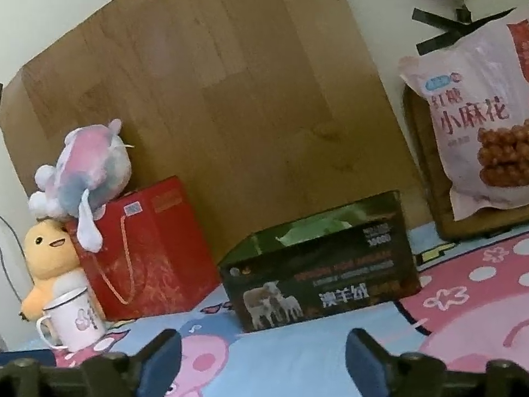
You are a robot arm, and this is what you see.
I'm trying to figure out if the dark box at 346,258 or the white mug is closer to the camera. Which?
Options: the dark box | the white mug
the dark box
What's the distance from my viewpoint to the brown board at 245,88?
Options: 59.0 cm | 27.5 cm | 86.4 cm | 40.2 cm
59.0 cm
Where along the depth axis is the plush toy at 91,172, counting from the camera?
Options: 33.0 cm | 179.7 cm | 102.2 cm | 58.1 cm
58.1 cm
